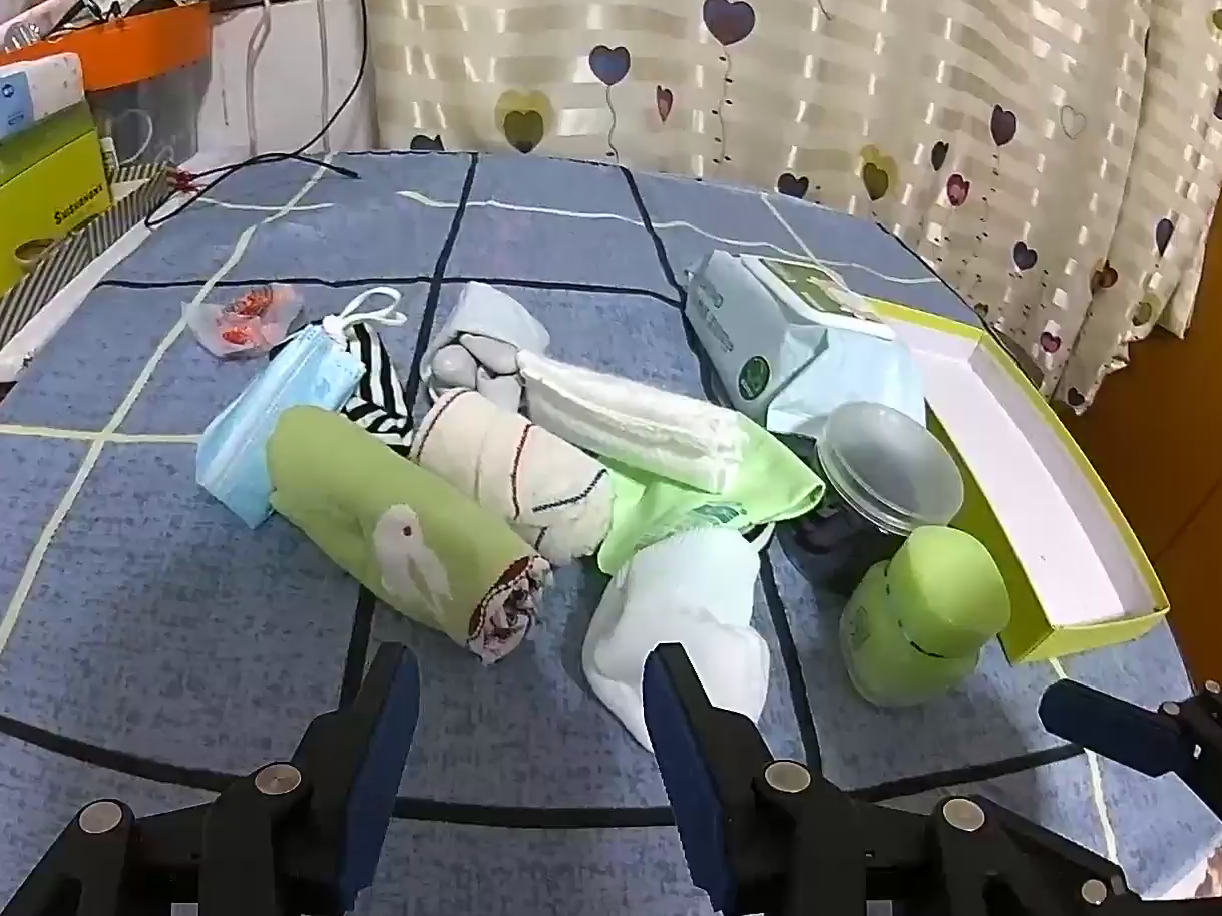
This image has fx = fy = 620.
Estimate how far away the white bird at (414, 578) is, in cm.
19.8
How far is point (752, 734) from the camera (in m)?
0.09
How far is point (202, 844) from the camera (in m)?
0.06
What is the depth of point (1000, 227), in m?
0.69
